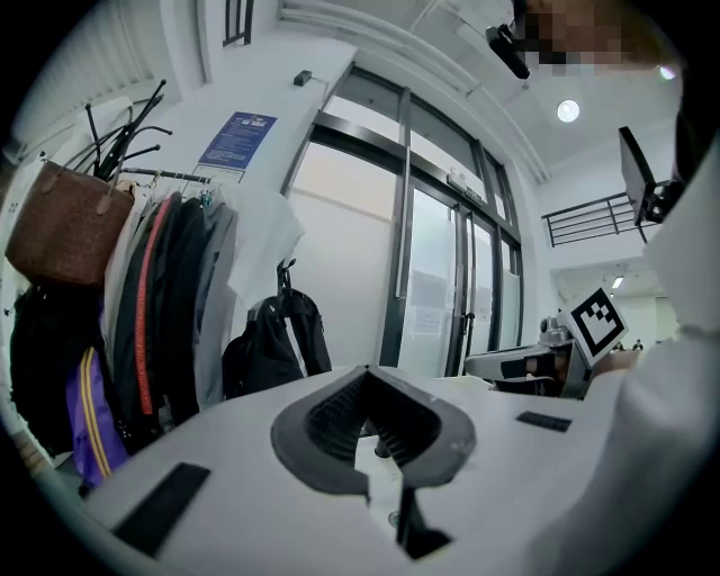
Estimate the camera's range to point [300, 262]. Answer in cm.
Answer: Close to 109.7 cm.
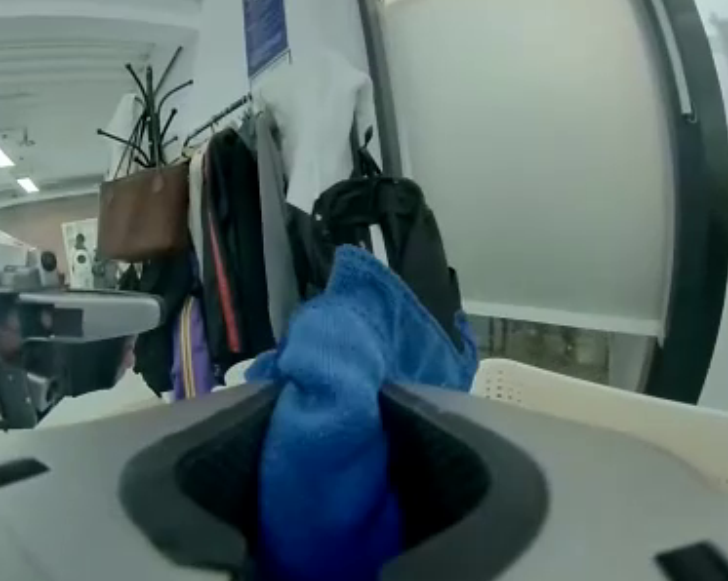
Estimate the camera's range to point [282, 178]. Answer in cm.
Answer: Close to 66.7 cm.
